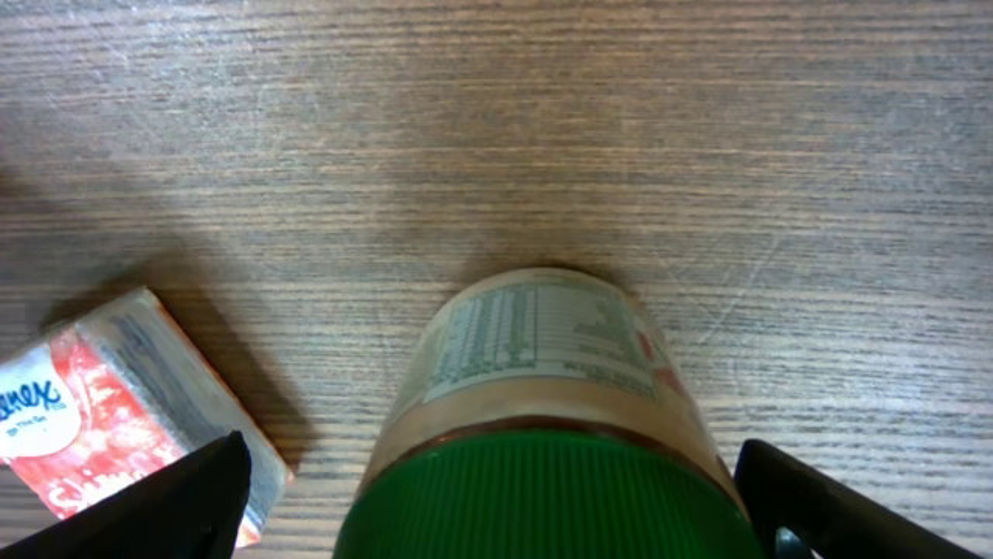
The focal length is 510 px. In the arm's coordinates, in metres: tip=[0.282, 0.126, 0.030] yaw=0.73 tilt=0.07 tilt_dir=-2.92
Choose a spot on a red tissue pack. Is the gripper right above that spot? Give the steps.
Red tissue pack: at (93, 420)
Going straight down, the gripper lands at: (501, 346)
Error right in the image: about -0.099 m
Error up in the image: about -0.011 m
Image right, in the arm's axes = (cos(yaw), sin(yaw)) = (cos(0.73), sin(0.73)) = (0.745, 0.667)
Image up, in the arm's axes = (-sin(yaw), cos(yaw)) = (-0.667, 0.745)
Move = error right * image right + error up * image up = -0.099 * (0.745, 0.667) + (-0.011) * (-0.667, 0.745) = (-0.066, -0.074) m
New position = tip + move = (0.282, 0.126) + (-0.066, -0.074) = (0.216, 0.052) m
Length of the move = sqrt((-0.066)^2 + (-0.074)^2) = 0.099 m
Lined up (within 0.02 m)? 0.099 >= 0.02, so no
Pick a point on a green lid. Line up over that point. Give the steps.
Green lid: at (546, 500)
Going straight down, the gripper lands at: (501, 346)
Error right in the image: about 0.009 m
Error up in the image: about 0.019 m, ignoring height (the point only appears below the landing spot because of the viewpoint)
Image right, in the arm's axes = (cos(yaw), sin(yaw)) = (cos(0.73), sin(0.73)) = (0.745, 0.667)
Image up, in the arm's axes = (-sin(yaw), cos(yaw)) = (-0.667, 0.745)
Move = error right * image right + error up * image up = 0.009 * (0.745, 0.667) + 0.019 * (-0.667, 0.745) = (-0.006, 0.020) m
New position = tip + move = (0.282, 0.126) + (-0.006, 0.020) = (0.276, 0.146) m
Length of the move = sqrt((-0.006)^2 + 0.020^2) = 0.021 m
Lined up before moving (within 0.02 m)? 0.021 >= 0.02, so no
